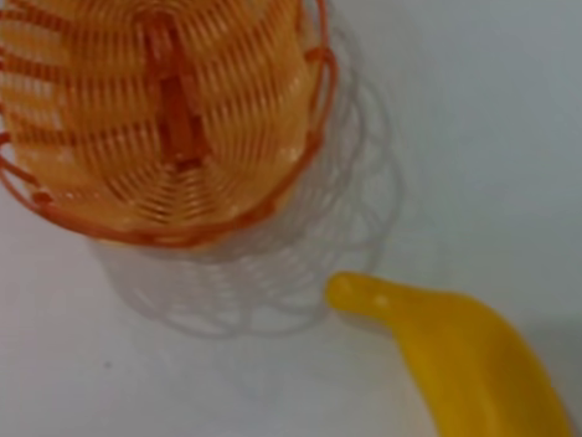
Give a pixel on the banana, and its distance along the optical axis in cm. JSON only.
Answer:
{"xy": [487, 396], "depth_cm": 21.1}

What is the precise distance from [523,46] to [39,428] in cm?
22.8

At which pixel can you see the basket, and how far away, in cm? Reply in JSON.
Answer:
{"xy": [158, 73], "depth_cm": 31.4}

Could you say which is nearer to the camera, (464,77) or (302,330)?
(302,330)

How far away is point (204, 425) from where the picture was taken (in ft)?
0.81

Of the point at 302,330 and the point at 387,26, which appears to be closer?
the point at 302,330

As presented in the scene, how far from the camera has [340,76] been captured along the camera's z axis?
0.30m

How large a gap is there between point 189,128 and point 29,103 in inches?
2.35

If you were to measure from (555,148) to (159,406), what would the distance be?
0.551ft

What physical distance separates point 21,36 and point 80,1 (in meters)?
0.03

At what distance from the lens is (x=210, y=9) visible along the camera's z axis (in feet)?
1.05

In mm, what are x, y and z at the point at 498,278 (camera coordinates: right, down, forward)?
(71, 21, 255)

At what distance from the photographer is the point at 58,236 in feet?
0.95

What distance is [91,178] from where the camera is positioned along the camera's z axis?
0.28 meters

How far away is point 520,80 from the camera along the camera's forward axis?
0.954 ft

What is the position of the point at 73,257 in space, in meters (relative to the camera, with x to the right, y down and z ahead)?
(-0.080, 0.014, 0.284)

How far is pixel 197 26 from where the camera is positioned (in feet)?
1.05

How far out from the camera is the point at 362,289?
245mm
